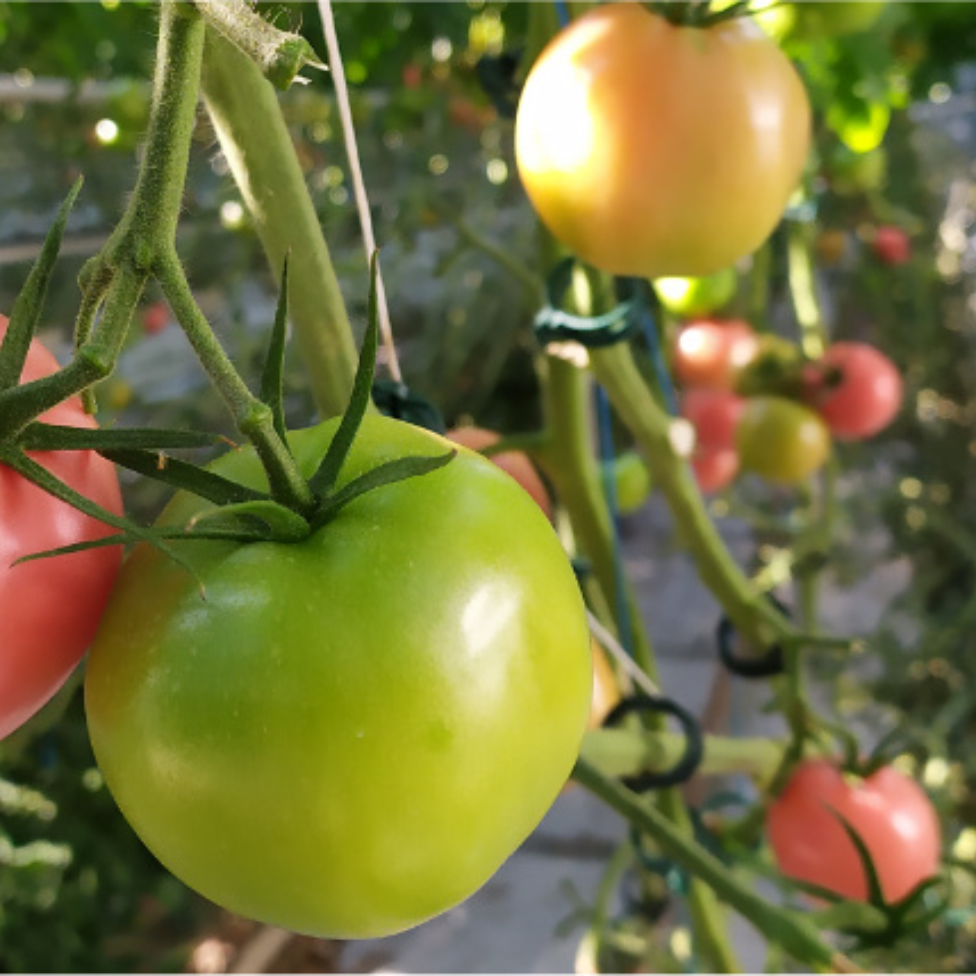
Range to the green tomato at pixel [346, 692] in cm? 22.4 centimetres
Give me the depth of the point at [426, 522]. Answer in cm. 23.3 centimetres
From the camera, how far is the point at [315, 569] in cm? 22.8 centimetres
